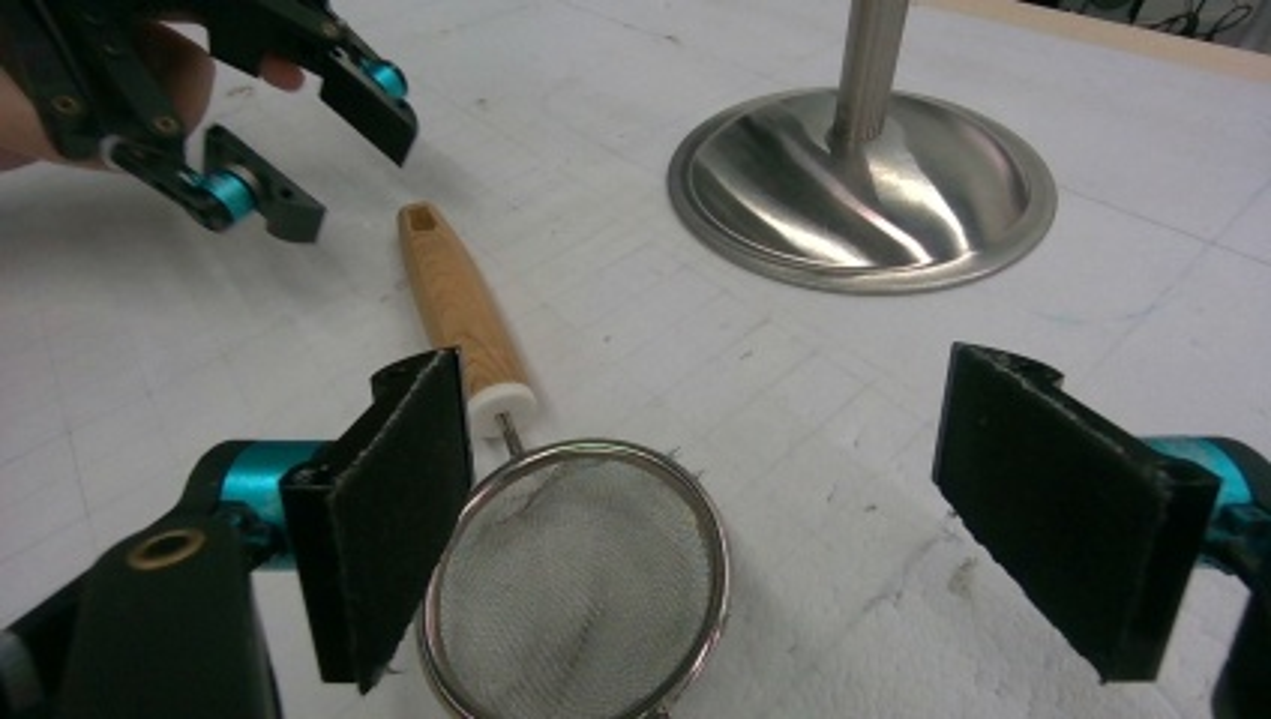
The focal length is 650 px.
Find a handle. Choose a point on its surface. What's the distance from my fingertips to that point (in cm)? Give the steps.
Where the fingertips would meet: at (686, 396), depth ~ 11.2 cm
Handle: at (466, 316), depth ~ 19.3 cm
Forward = object depth - fingertip depth = 19.3 - 11.2 = 8.1 cm
Right of the fingertips ~ -5.9 cm
Down from the fingertips ~ -1.9 cm
Total distance = sqrt(forward**2 + right**2 + down**2) = sqrt(8.1**2 + (-5.9)**2 + (-1.9)**2) = 10.2 cm
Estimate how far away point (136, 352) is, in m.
0.227
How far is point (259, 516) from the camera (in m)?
0.071
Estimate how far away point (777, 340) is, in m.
0.203
